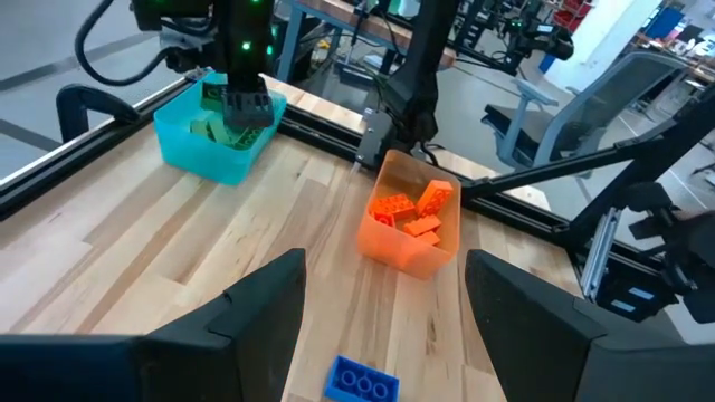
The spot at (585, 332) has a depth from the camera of 2.4in.
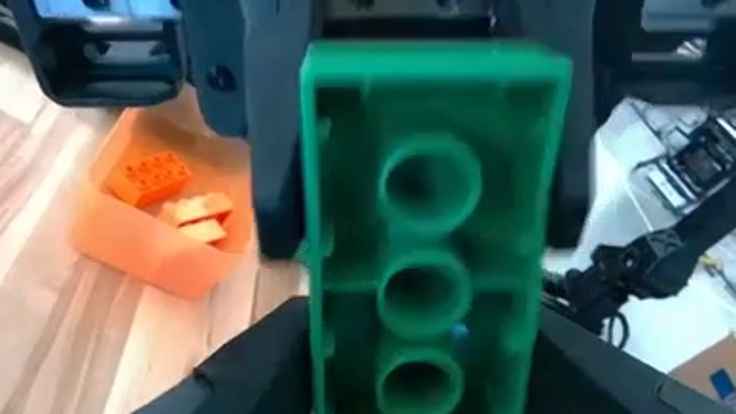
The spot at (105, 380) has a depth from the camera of 15.4in.
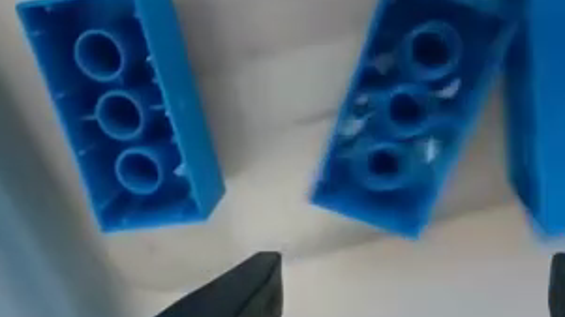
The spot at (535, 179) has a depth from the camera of 5.3in.
